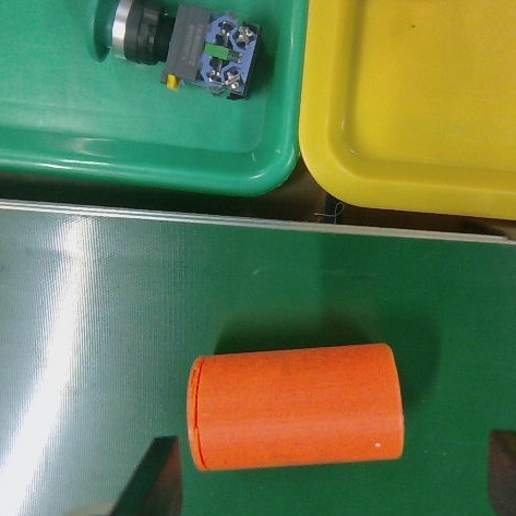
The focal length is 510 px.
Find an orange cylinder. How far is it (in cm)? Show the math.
Pixel: (295, 405)
Opposite edges: (186, 415), (402, 400)
Size in the image = sqrt((402 - 186)**2 + (415 - 400)**2) = 217 px
Actual size ~ 8.1 cm
Distance = focal length * actual size / size in the image = 510 * 8.1 / 217 = 19.0 cm
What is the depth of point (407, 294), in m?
0.216
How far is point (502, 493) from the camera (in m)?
0.135
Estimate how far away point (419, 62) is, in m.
0.260
